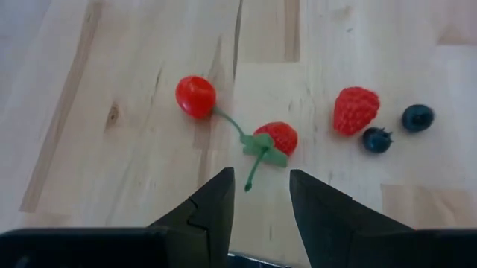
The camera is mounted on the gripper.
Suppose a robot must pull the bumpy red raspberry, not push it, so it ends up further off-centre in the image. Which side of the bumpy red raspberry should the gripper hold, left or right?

Right

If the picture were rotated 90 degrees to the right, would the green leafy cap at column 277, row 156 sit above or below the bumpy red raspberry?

Above

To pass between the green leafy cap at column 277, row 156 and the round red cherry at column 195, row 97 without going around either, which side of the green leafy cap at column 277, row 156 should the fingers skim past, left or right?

Left

